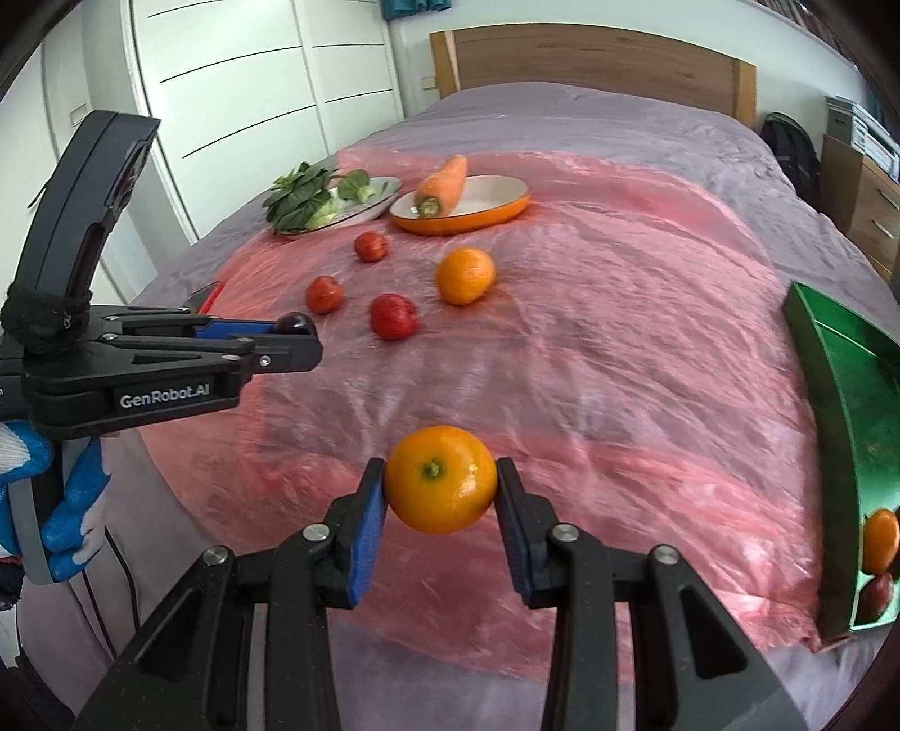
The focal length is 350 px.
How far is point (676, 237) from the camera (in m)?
0.269
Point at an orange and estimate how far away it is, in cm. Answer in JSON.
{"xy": [439, 473], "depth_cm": 9.6}
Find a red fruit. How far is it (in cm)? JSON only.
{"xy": [392, 315], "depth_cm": 22.6}
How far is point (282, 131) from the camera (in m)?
0.950
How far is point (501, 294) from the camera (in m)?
0.241
